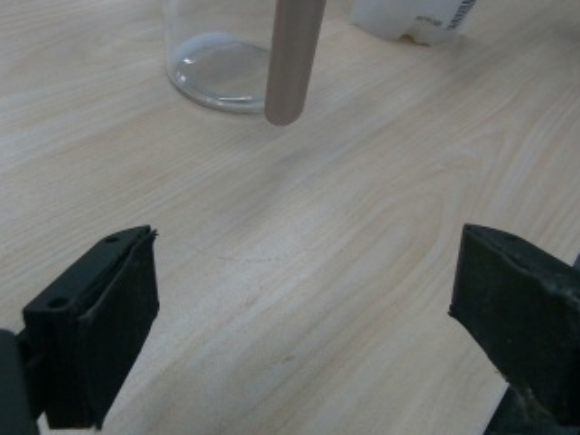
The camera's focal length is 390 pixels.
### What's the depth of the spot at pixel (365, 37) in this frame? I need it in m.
0.282 m

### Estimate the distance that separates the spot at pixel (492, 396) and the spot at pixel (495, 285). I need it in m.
0.076 m

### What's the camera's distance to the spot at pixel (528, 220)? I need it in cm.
19.2 cm

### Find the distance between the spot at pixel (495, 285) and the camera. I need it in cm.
8.3 cm

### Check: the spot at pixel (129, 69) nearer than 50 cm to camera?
Yes

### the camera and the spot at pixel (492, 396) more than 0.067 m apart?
Yes

